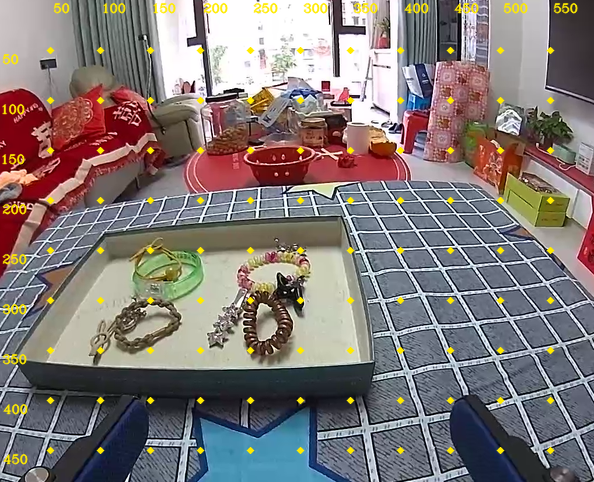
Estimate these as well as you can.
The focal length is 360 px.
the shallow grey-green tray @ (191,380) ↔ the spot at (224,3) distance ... 192.8 in
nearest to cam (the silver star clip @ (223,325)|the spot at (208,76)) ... the silver star clip @ (223,325)
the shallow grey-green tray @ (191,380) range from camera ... 8.5 in
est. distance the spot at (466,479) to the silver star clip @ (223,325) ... 8.5 in
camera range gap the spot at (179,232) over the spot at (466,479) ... 9.2 in
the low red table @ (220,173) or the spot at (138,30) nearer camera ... the low red table @ (220,173)
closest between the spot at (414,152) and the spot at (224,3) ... the spot at (414,152)
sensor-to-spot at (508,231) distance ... 16.6 in
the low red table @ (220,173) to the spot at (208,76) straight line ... 155.9 in
